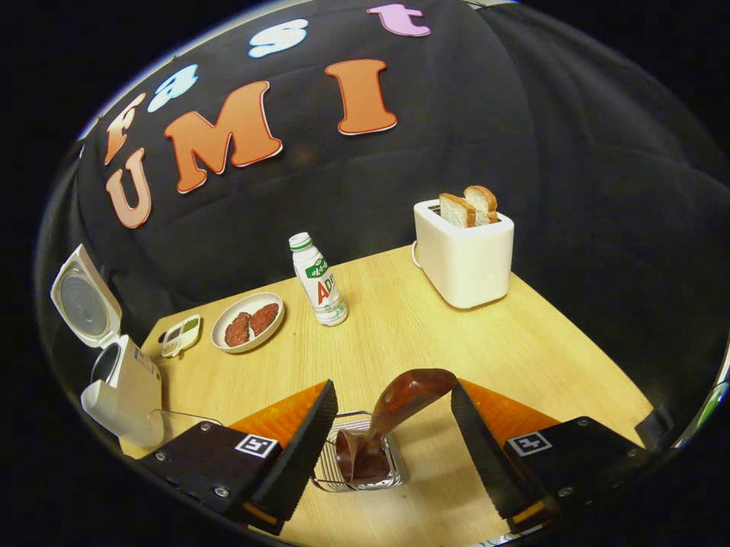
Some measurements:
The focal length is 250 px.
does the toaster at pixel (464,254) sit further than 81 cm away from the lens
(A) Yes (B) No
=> B
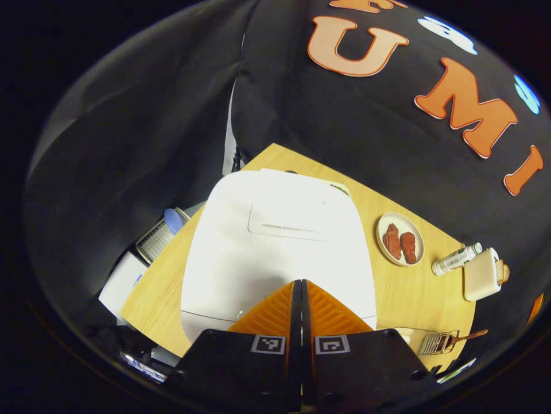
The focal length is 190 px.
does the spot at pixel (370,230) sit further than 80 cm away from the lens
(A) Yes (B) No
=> B
